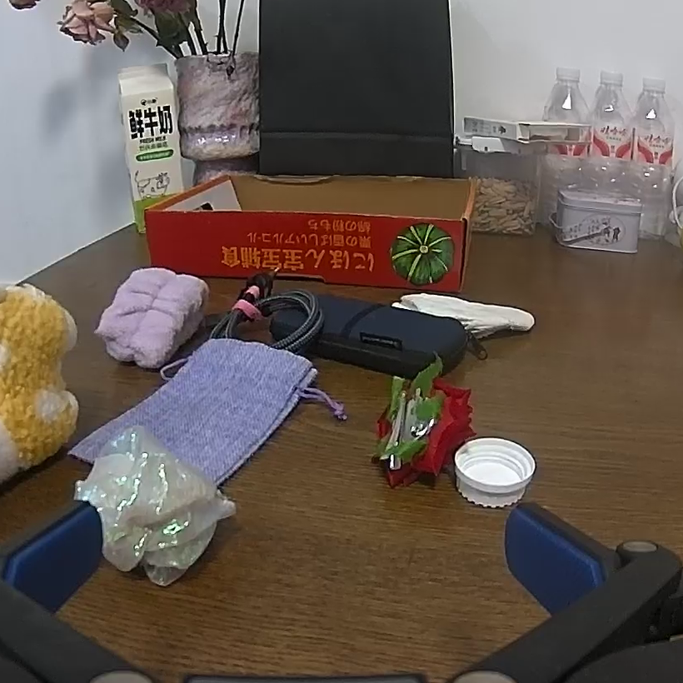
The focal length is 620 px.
Prompt: Say someone nudges the plush toy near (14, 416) straight away from the middle of the picture. Would it slide right or left?
Response: left

Prompt: Sliding the plush toy straight sideways out of the frame, which way is the longer trip, right or left?
Response: right

